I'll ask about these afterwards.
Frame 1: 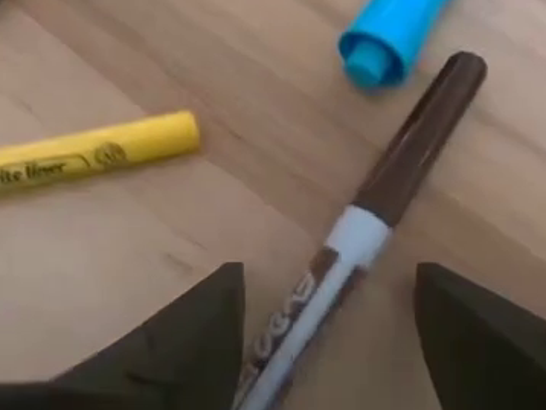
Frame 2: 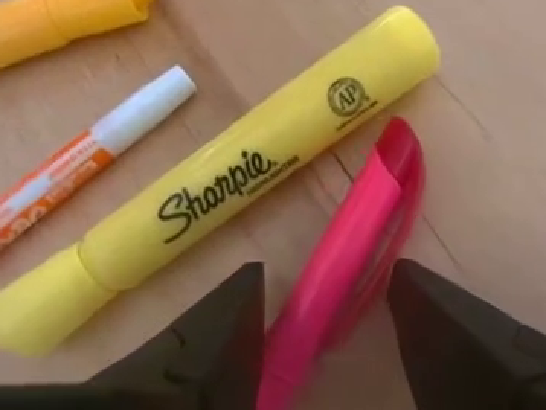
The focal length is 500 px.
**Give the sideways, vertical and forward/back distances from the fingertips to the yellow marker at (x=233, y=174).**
Left: 2.2 cm, up: 2.3 cm and forward: 0.8 cm.

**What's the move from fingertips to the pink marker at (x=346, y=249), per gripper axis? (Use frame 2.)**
Right: 0.2 cm, up: 1.0 cm and back: 0.4 cm.

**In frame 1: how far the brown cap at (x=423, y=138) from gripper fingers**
3.8 cm.

